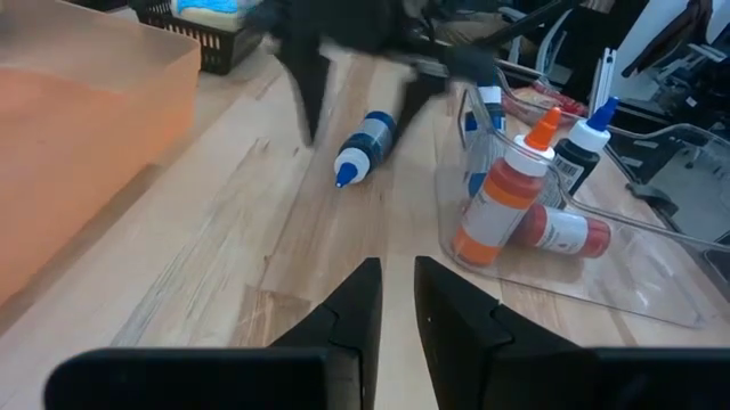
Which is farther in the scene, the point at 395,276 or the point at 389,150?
the point at 389,150

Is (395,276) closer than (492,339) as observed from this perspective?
No

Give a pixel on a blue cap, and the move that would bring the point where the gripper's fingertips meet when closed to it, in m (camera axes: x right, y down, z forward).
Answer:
(347,174), offset (-0.027, -0.047, 0.197)

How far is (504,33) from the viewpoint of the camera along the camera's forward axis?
64.3 cm

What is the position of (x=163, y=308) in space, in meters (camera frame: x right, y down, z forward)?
(-0.111, 0.055, 0.201)

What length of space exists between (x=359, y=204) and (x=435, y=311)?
0.232 metres

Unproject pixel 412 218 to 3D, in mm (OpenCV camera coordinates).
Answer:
(38, 8, 314)

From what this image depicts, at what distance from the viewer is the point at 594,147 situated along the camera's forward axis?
30.0 cm

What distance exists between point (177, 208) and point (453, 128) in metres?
0.342

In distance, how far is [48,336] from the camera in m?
0.176

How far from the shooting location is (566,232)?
0.299 m

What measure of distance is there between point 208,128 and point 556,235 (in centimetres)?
31.8

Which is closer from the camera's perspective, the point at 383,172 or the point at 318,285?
the point at 318,285

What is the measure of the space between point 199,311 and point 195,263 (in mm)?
35

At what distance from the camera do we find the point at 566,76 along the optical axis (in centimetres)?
69.0

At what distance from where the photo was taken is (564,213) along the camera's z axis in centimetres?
30.0

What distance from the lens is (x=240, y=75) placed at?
0.436m

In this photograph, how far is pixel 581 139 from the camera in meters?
0.301
